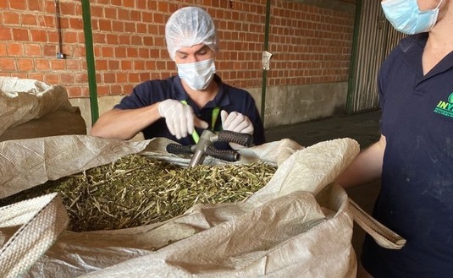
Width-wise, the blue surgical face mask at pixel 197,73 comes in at 0.15 m.
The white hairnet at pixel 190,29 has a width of 0.20 m.
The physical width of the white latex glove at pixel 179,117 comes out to 0.11 m.
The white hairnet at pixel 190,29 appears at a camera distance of 2.05 m.
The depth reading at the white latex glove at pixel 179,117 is 1.73 m.
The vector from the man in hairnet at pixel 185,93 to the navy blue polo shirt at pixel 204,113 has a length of 0.12 m.
